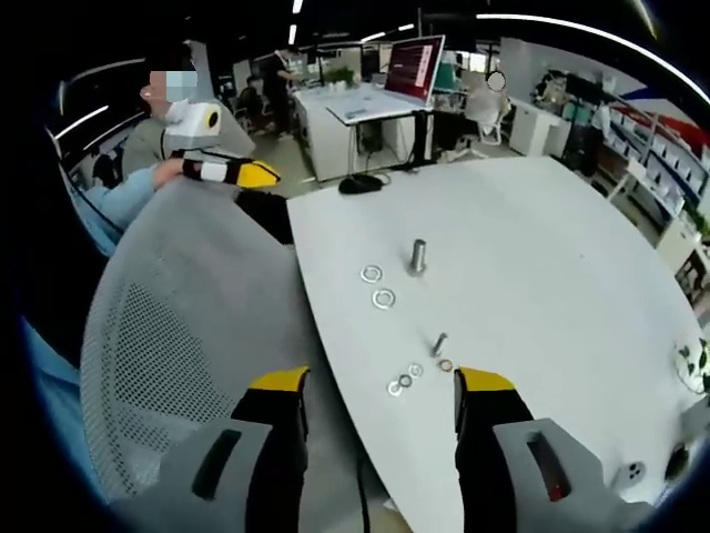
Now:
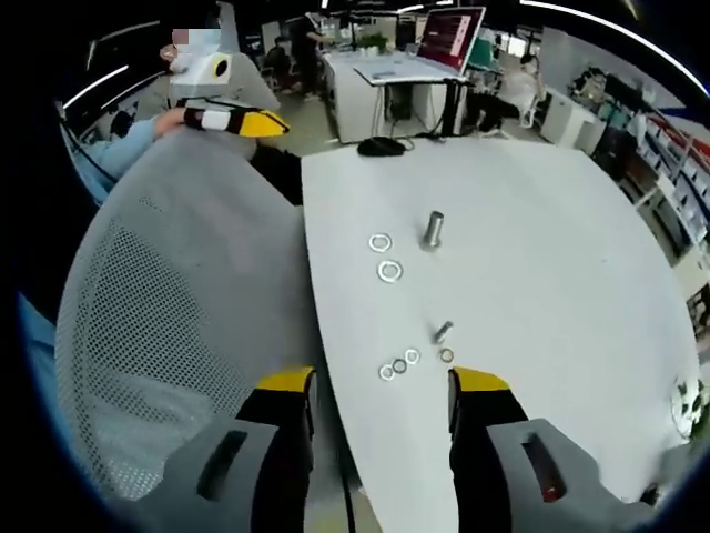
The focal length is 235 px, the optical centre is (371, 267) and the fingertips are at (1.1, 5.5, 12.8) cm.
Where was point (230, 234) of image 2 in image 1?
[230, 280]
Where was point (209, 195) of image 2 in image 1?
[205, 242]
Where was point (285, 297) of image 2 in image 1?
[286, 335]
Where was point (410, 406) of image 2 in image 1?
[420, 415]
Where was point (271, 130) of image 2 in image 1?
[265, 180]
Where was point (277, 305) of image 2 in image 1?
[279, 343]
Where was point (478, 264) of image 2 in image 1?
[463, 281]
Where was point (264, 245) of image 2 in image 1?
[266, 288]
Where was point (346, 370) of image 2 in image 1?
[359, 391]
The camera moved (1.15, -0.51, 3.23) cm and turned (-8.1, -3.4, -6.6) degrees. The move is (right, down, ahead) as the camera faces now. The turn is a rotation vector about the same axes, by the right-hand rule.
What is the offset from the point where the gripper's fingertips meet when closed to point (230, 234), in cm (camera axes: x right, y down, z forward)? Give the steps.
Same point in image 1: (230, 280)
Lens distortion: too large to triangulate
Depth ≈ 24.3 cm
Right of the camera ≈ -16.9 cm
Down from the camera ≈ -3.9 cm
From the fingertips = (right, down, depth) − fingertips = (-16.9, -3.9, 24.3) − (1.1, 5.5, 12.8) = (-18.0, -9.4, 11.5) cm
Between the fingers? no
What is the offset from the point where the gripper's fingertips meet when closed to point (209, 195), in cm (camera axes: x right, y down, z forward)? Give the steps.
Same point in image 1: (205, 242)
Lens distortion: too large to triangulate
Depth ≈ 21.9 cm
Right of the camera ≈ -19.1 cm
Down from the camera ≈ -8.4 cm
From the fingertips = (right, down, depth) − fingertips = (-19.1, -8.4, 21.9) − (1.1, 5.5, 12.8) = (-20.2, -13.9, 9.1) cm
Between the fingers? no
